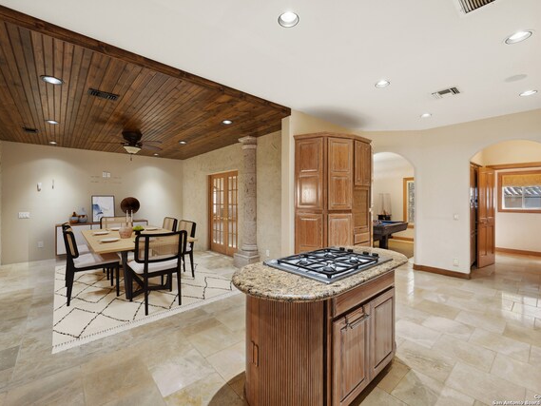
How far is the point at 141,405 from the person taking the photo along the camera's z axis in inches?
67.4

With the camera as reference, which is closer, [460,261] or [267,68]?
[267,68]

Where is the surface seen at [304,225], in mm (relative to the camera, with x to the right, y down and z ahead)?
(493, 329, 3716)

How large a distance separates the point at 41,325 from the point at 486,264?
23.4 ft

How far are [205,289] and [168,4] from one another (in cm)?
340

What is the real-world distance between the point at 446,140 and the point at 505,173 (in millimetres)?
3117

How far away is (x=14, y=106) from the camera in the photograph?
3.50m

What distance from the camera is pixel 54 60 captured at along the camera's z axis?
2.37 meters

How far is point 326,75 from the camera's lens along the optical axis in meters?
2.80

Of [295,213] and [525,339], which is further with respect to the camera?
[295,213]

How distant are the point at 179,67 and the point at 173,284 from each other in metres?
3.06

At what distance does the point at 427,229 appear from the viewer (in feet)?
15.7

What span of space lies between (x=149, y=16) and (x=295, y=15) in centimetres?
107

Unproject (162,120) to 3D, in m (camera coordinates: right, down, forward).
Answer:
(-1.71, -1.31, 4.07)

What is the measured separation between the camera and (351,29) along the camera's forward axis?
2040 millimetres

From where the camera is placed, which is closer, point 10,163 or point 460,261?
point 460,261

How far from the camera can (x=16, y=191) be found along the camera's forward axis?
5.53 meters

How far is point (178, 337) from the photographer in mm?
2559

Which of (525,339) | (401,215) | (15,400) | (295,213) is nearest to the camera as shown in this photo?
(15,400)

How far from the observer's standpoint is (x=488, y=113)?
12.9 ft

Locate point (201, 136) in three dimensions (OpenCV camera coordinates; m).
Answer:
(-1.37, -1.32, 5.10)

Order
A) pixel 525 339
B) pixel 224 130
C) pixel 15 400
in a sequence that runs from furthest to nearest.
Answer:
pixel 224 130 > pixel 525 339 > pixel 15 400

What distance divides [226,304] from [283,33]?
3.05 metres
